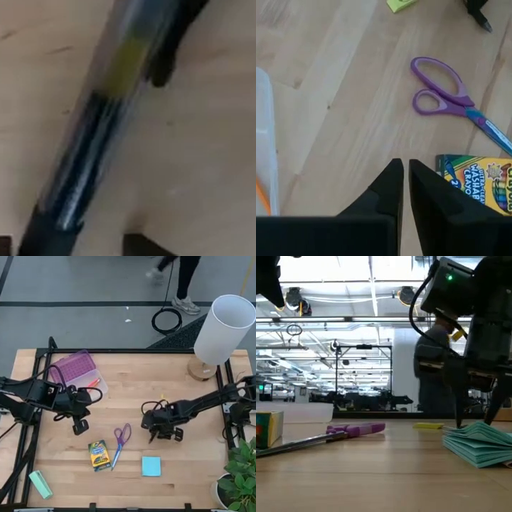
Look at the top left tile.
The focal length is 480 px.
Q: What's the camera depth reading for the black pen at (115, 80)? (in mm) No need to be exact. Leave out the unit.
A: 82
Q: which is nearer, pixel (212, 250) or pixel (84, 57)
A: pixel (84, 57)
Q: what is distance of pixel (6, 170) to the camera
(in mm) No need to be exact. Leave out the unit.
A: 97
